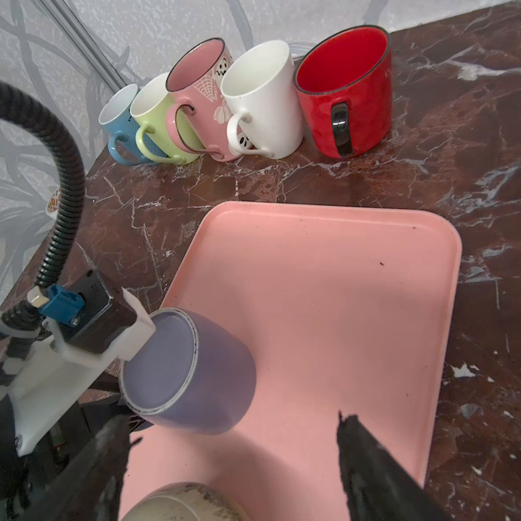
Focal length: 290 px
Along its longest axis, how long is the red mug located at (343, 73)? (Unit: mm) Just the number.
127
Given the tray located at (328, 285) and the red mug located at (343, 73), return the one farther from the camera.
red mug
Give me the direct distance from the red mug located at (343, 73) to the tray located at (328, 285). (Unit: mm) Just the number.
224
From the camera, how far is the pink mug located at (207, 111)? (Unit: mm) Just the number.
363
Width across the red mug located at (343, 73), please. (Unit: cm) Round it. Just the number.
8
